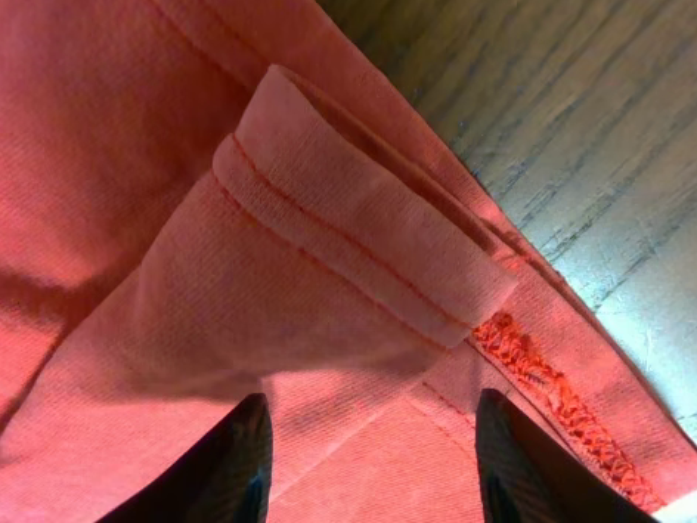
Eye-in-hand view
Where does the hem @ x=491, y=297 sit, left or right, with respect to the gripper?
Right

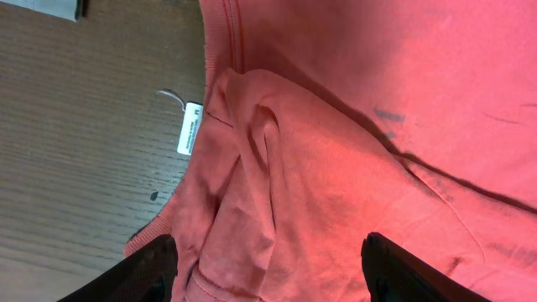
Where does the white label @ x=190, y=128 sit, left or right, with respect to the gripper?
Left

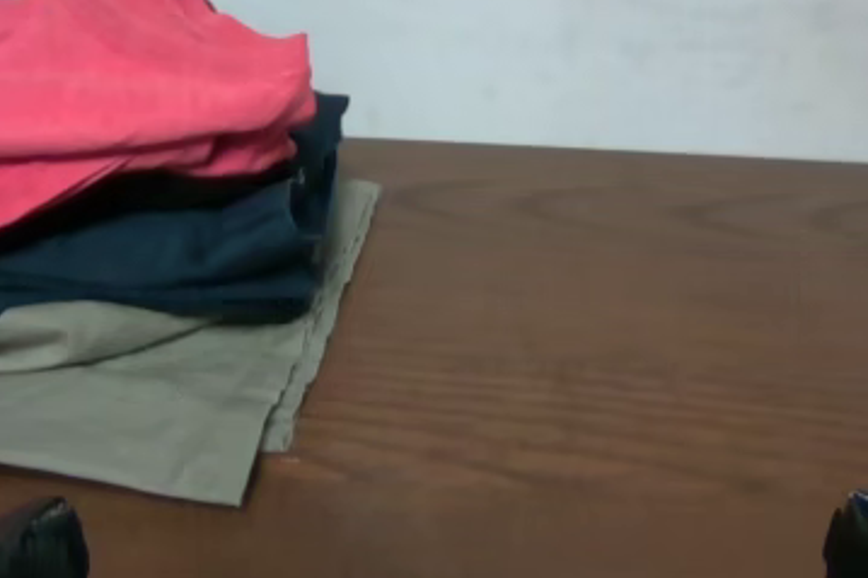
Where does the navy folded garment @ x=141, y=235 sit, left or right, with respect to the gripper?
Left

